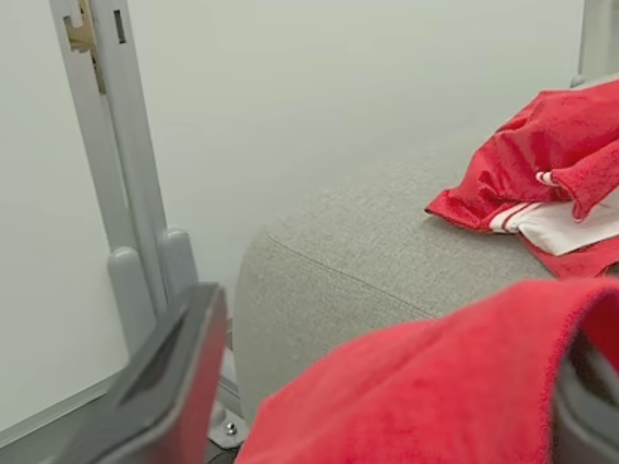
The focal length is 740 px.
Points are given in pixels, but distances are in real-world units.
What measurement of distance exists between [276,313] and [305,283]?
4.5 centimetres

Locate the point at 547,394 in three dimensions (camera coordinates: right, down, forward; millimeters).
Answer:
(28, 19, 83)

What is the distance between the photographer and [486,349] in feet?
0.299

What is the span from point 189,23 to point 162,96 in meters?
0.089

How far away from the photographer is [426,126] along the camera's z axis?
117.6cm

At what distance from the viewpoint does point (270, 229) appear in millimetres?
671

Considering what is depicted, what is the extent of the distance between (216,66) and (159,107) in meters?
0.089

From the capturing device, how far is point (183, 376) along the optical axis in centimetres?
8.6

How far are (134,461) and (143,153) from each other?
814 millimetres

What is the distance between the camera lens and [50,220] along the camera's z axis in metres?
0.810

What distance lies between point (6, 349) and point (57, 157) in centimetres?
21.9

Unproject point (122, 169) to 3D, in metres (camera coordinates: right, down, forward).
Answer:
(-0.212, -0.070, 0.854)

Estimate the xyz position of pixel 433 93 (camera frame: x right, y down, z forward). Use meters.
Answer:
(0.200, -0.220, 1.172)

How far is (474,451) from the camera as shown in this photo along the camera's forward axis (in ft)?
0.280

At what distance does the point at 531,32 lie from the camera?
51.15 inches

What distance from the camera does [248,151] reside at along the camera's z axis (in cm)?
96.1

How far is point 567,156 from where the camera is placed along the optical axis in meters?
0.508
